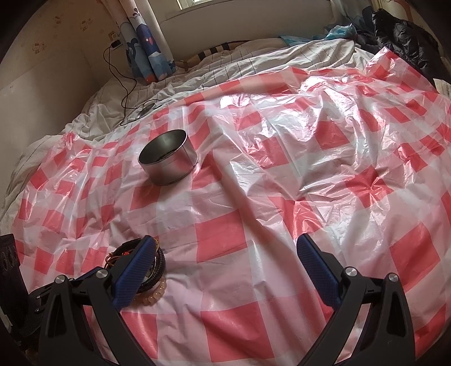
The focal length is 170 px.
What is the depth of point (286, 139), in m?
0.247
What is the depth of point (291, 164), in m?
0.223
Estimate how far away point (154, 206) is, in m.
0.247
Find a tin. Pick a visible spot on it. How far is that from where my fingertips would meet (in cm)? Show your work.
Where the fingertips would meet: pixel (228, 236), depth ≈ 12.9 cm
Tin: pixel (168, 157), depth ≈ 24.7 cm
Forward = object depth − fingertip depth = 24.7 − 12.9 = 11.8 cm
Right of the fingertips ≈ -8.9 cm
Down from the fingertips ≈ -8.4 cm
Straight-line distance = √(forward² + right² + down²) = √(11.8² + (-8.9)² + (-8.4)²) = 17.0 cm
